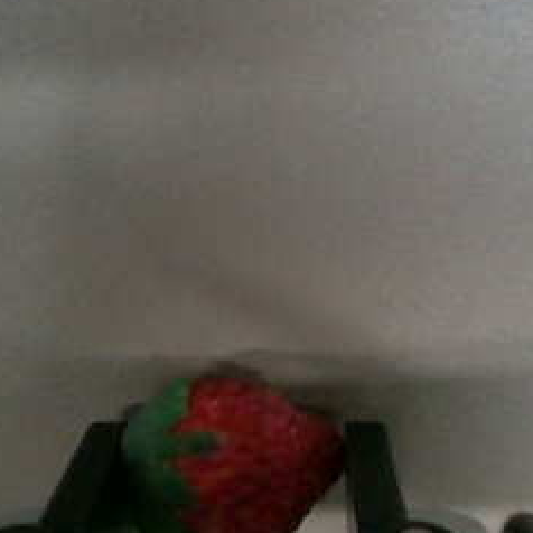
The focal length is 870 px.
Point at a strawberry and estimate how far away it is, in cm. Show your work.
Pixel: (229, 464)
Edge pixels: (131, 421), (301, 520)
Span in pixels = √((301 − 131)² + (520 − 421)²) = 197 px
Physical span ≈ 3.3 cm
Depth = focal length × physical span ÷ span in pixels = 870 × 3.3 ÷ 197 = 14.6 cm
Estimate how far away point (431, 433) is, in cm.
15.9
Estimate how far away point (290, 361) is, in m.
0.155
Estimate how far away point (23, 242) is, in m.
0.148
